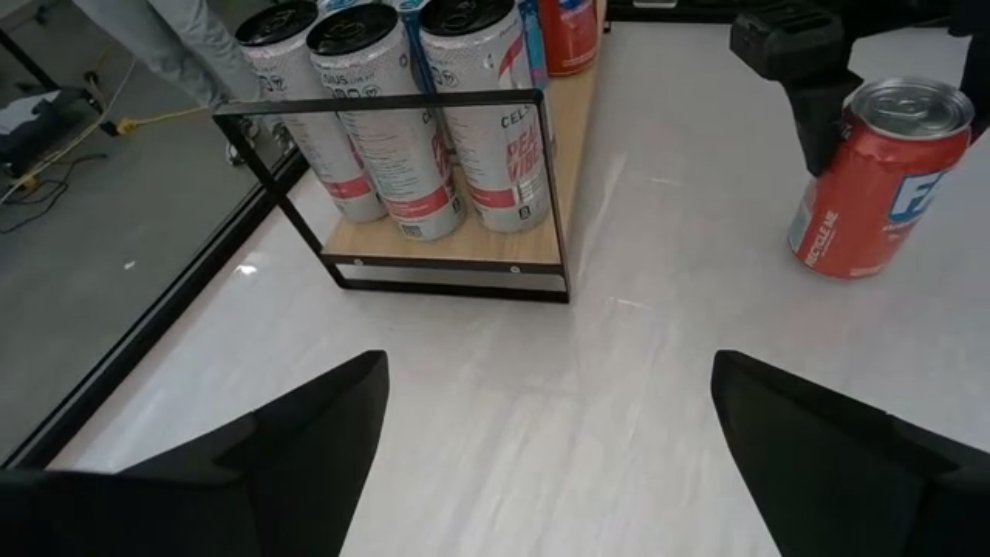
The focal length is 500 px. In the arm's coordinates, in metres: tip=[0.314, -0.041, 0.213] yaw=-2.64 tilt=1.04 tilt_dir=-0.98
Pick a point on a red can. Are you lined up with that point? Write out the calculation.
Red can: pixel (565, 33)
Spot straight below the gripper: below the picture
Offset right in the picture ≈ 0.033 m
Offset up in the picture ≈ 0.395 m
Picture right, in the arm's axes = (cos(yaw), sin(yaw)) = (cos(-2.64), sin(-2.64)) = (-0.877, -0.481)
Picture up, in the arm's axes = (-sin(yaw), cos(yaw)) = (0.481, -0.877)
Move = offset right × picture right + offset up × picture up = 0.033 × (-0.877, -0.481) + 0.395 × (0.481, -0.877) = (0.161, -0.362) m
New position = tip + move = (0.314, -0.041) + (0.161, -0.362) = (0.475, -0.403) m
Distance to move = √(0.161² + (-0.362)²) = 0.396 m
Lined up (within 0.02 m)? 0.396 ≥ 0.02, so no
